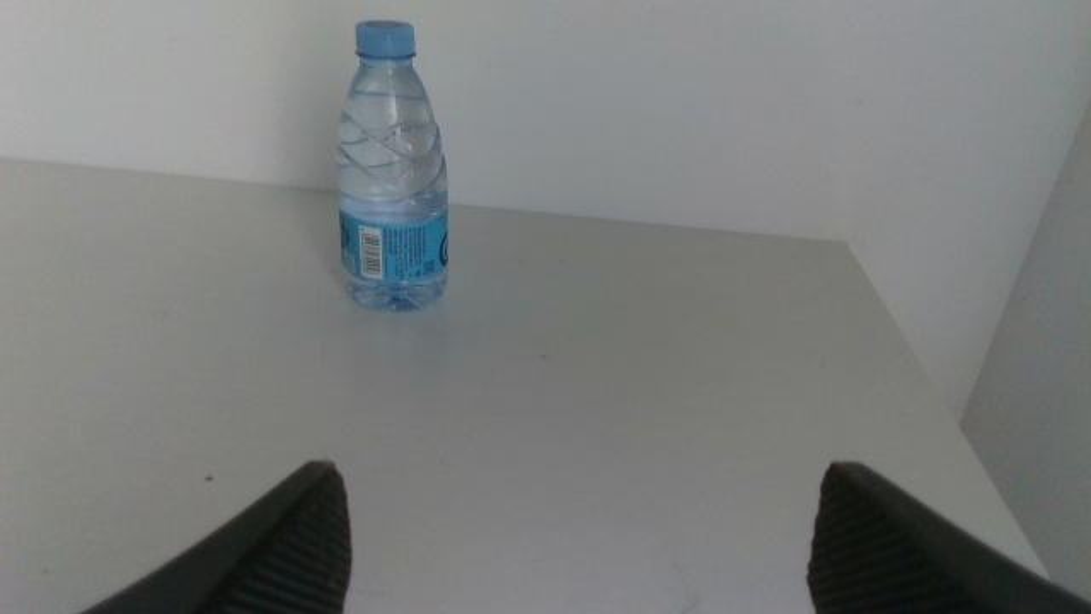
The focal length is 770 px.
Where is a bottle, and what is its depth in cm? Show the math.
Pixel: (392, 164)
Edges: (337, 168), (443, 164)
Size in pixels = sqrt((443 - 337)^2 + (168 - 164)^2) = 106 px
Real size: about 6.3 cm
Depth = focal length * real size / size in pixels = 770 * 6.3 / 106 = 45.8 cm
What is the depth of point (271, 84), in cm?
61.7
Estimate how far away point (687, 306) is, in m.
0.54
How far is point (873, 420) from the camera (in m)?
0.43
